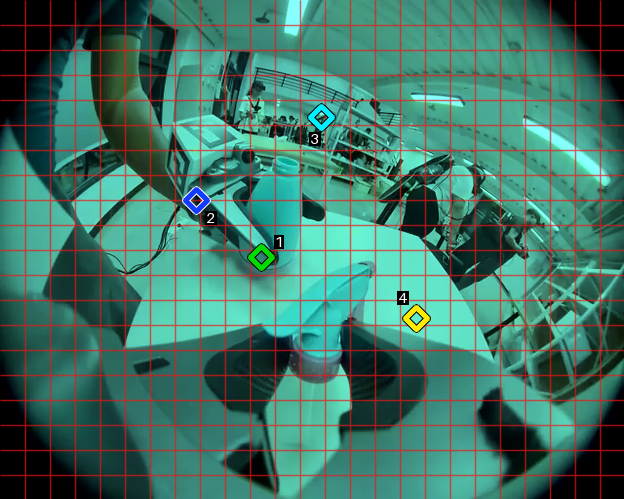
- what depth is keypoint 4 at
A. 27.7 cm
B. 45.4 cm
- A
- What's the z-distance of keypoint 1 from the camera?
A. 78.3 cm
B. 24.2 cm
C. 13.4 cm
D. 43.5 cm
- C
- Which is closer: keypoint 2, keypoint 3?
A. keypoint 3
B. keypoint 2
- B
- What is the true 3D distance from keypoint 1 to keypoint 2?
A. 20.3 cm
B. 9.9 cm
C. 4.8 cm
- B
